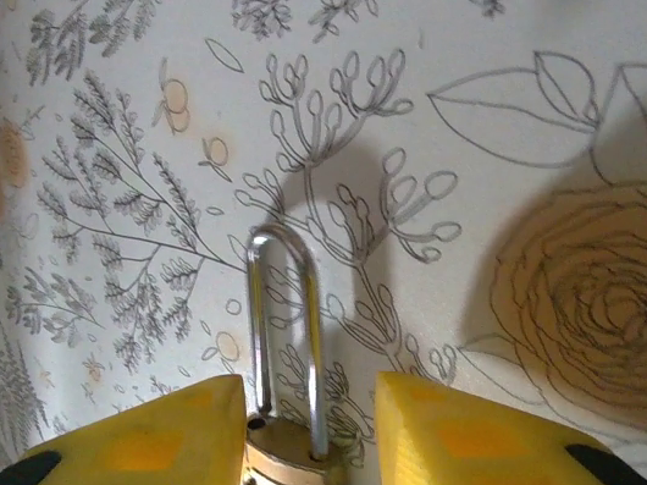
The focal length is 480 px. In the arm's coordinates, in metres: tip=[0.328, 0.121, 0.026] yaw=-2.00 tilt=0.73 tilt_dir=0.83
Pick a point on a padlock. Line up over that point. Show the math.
Padlock: at (291, 464)
Spot straight below the gripper: (355, 362)
Gap right in the picture: about -0.011 m
Gap up in the picture: about -0.026 m
Picture right, in the arm's axes = (cos(yaw), sin(yaw)) = (cos(-2.00), sin(-2.00)) = (-0.416, -0.909)
Picture up, in the arm's axes = (-sin(yaw), cos(yaw)) = (0.909, -0.416)
Move = gap right * picture right + gap up * picture up = -0.011 * (-0.416, -0.909) + (-0.026) * (0.909, -0.416) = (-0.019, 0.021) m
Target = tip + move = (0.328, 0.121) + (-0.019, 0.021) = (0.309, 0.142) m
Distance to move = sqrt((-0.019)^2 + 0.021^2) = 0.028 m
Lined up already (within 0.02 m)? 0.028 >= 0.02, so no
